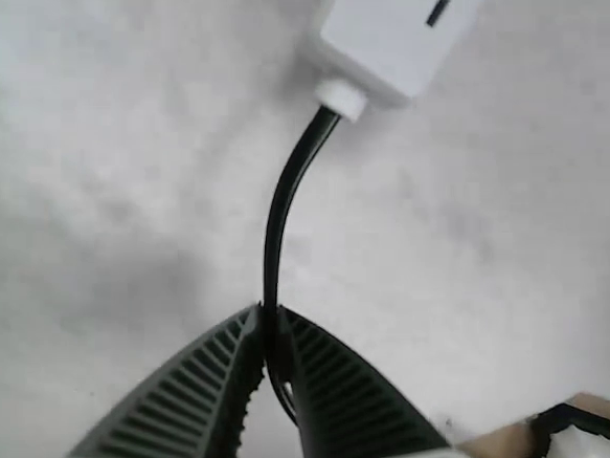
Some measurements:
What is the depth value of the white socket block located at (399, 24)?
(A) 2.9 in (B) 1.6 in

A

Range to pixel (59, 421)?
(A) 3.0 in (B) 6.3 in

B

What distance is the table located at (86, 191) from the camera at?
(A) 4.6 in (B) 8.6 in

A

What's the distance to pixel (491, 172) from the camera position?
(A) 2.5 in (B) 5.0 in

B

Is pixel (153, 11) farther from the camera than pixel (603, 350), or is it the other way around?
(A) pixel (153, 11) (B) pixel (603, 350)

B

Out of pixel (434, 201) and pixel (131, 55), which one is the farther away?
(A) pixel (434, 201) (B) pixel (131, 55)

A

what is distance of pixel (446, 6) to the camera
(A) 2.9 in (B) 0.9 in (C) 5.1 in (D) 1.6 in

A

